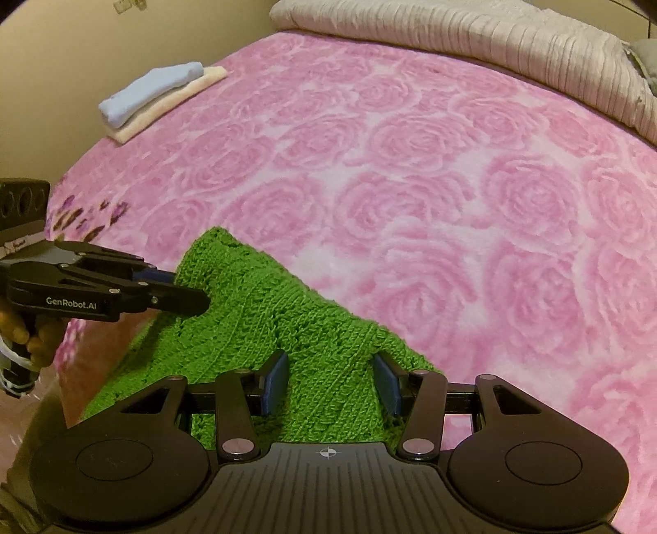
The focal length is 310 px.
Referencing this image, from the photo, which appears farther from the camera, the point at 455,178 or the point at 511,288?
the point at 455,178

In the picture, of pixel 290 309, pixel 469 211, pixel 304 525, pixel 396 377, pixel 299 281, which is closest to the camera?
pixel 304 525

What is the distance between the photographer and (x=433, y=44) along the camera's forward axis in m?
0.45

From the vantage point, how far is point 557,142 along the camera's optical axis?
0.928ft

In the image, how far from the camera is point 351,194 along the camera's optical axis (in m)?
0.30

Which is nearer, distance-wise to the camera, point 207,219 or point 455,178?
point 455,178

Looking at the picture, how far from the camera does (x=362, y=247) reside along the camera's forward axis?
26.4cm

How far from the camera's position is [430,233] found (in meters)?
0.26

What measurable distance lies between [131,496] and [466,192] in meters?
0.32

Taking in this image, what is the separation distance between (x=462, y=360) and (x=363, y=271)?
10.7 cm

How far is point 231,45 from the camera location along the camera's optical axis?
135.0 centimetres

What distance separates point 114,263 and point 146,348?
0.07m

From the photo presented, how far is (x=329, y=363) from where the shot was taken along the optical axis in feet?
0.47

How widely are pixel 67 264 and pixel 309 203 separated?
9.18 inches

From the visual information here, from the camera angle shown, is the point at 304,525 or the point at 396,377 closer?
the point at 304,525

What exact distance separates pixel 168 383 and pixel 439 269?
21.3 centimetres

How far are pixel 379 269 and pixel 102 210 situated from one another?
1.527ft

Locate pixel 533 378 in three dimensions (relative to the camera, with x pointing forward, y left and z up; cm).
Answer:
(17.4, -14.3, -6.7)

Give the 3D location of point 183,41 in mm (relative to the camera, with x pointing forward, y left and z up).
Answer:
(1144, 808, 1335)

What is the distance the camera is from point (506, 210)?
25.2cm

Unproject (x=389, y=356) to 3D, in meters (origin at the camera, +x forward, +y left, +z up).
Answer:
(0.137, -0.028, -0.034)

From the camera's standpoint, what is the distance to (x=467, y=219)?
25.7cm

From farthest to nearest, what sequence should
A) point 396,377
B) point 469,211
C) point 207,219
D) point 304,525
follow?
point 207,219
point 469,211
point 396,377
point 304,525
